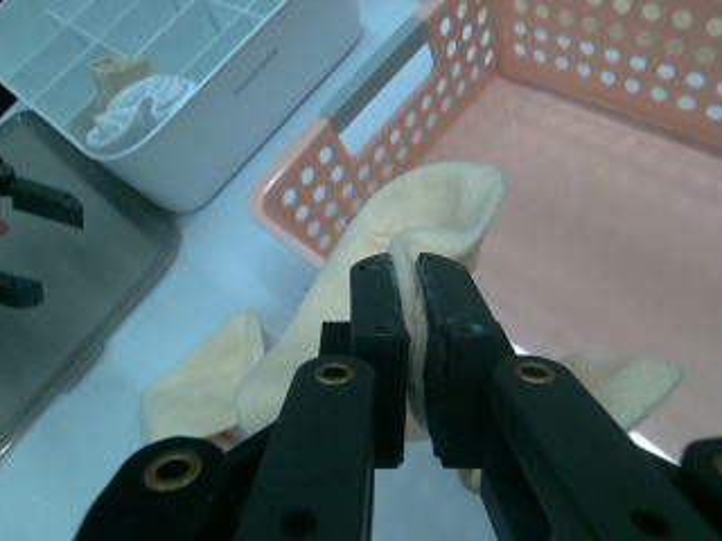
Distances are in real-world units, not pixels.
Operator: Work out how far the spot at (48, 485) is from the spot at (391, 278).
Robot: 31.7 centimeters
Operator: Is the spot at (705, 346) more remote from the camera than the spot at (488, 413)? Write 1 for yes and 0 for no.
Robot: 1
Operator: I need to know: is the spot at (48, 485) nearer the camera than the spot at (391, 278) is? Write 1 for yes and 0 for no.
Robot: 0
Operator: From the camera's point of view, which is nearer: the spot at (242, 330) or the spot at (107, 303)?
Robot: the spot at (242, 330)
Operator: distance camera the spot at (204, 59)
Robot: 36.9 centimeters
Operator: If I drew a straight line from the spot at (204, 59) to the spot at (107, 303), how long would it be?
Robot: 19.5 centimeters
